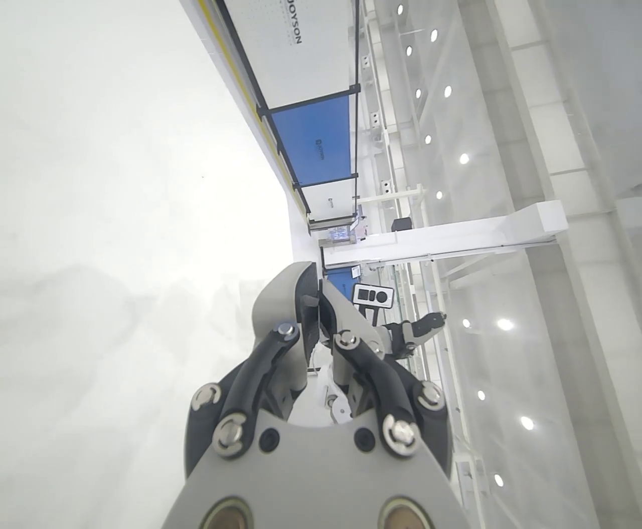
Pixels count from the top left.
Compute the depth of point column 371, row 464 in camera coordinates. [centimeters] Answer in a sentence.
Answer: Measured from the camera, point column 371, row 464 is 5.4 cm away.
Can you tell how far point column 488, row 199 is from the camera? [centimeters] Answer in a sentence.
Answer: The camera sees point column 488, row 199 at a depth of 305.1 cm.
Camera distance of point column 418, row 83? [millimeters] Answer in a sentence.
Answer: From the lens, point column 418, row 83 is about 4206 mm away.
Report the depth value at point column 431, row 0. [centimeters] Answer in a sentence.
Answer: From where the picture was taken, point column 431, row 0 is about 364.3 cm away.
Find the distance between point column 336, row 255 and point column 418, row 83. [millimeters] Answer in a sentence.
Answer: A string stretched from point column 336, row 255 to point column 418, row 83 would measure 3711 mm.
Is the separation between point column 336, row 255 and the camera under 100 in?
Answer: no
